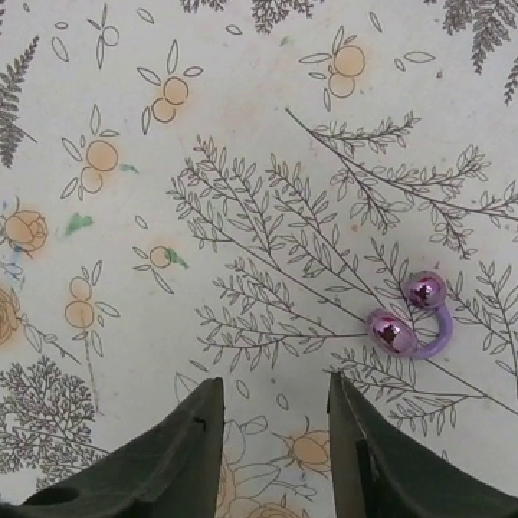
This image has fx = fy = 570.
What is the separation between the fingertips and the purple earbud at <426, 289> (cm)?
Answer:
Roughly 6.7 centimeters.
